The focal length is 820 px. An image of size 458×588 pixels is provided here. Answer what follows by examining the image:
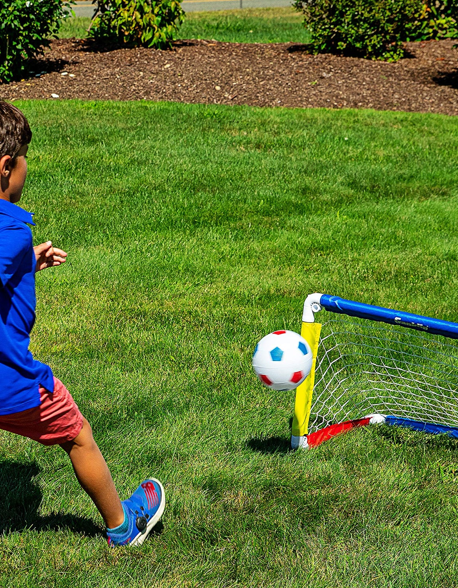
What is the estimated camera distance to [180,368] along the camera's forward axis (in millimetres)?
4989

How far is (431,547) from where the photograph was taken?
3.40 metres

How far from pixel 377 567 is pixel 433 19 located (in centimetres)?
1631

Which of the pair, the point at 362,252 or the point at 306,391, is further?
the point at 362,252

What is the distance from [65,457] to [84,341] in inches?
55.8

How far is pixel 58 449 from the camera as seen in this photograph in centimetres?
404

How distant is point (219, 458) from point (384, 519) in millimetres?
872

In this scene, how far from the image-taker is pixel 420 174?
371 inches

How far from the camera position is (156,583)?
3.11 metres

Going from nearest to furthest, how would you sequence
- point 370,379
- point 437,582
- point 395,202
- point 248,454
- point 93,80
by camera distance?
1. point 437,582
2. point 248,454
3. point 370,379
4. point 395,202
5. point 93,80

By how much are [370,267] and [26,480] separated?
12.6 feet

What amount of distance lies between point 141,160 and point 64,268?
308cm

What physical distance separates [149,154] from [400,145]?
3.14 m

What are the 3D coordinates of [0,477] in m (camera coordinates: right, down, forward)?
(-1.07, 0.86, 3.78)

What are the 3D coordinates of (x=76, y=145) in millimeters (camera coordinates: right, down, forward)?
(-1785, -1729, 9601)

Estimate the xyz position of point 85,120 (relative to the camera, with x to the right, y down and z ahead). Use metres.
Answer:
(-1.82, -2.20, 10.49)

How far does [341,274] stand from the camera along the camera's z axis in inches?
259

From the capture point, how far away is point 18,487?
3690 mm

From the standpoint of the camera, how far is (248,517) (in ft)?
11.7

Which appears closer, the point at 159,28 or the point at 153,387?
the point at 153,387

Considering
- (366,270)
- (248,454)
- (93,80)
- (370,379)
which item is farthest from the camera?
(93,80)

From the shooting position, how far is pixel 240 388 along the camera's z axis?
4765mm

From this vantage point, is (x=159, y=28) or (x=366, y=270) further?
(x=159, y=28)
